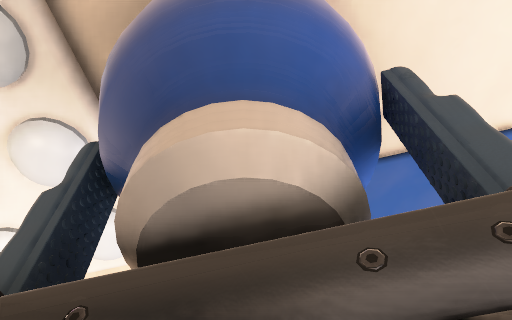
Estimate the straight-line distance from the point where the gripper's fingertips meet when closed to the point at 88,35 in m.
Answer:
0.132

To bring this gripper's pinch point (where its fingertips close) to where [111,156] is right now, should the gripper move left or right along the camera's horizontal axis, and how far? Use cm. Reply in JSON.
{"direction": "left", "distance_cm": 4.2}

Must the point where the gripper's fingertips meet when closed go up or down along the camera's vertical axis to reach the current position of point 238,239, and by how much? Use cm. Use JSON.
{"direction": "down", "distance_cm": 3.2}

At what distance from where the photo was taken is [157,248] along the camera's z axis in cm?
8.7

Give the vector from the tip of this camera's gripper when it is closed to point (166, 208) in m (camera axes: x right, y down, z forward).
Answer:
(-0.014, 0.024, -0.072)

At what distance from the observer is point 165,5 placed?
11.5cm

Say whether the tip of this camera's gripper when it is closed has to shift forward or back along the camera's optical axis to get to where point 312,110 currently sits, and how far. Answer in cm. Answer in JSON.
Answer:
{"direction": "back", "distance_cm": 5.0}

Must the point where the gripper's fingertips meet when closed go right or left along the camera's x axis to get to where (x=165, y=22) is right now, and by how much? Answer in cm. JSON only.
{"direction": "left", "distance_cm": 2.1}

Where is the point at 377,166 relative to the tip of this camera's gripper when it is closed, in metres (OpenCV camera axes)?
(0.095, 0.018, 0.124)

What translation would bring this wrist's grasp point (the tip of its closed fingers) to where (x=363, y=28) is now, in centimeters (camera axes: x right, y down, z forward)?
(7.0, -6.6, 7.5)

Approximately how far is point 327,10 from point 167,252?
0.088m

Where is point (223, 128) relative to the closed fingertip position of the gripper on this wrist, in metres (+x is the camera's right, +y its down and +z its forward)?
(-0.002, 0.007, -0.072)

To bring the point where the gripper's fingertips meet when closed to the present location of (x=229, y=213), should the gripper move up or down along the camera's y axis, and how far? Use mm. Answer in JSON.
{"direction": "down", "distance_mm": 25}

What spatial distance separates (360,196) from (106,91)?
8.1 centimetres

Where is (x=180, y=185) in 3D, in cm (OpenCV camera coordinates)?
(-1.6, 0.5, 7.9)

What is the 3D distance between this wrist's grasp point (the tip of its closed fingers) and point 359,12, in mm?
121

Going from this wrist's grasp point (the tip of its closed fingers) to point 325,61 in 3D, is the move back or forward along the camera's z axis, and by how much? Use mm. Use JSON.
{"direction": "back", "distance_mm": 45}

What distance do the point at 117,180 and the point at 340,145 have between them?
0.077 m

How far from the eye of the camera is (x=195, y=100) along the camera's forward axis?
9.8cm

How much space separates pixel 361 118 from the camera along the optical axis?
11.7 centimetres
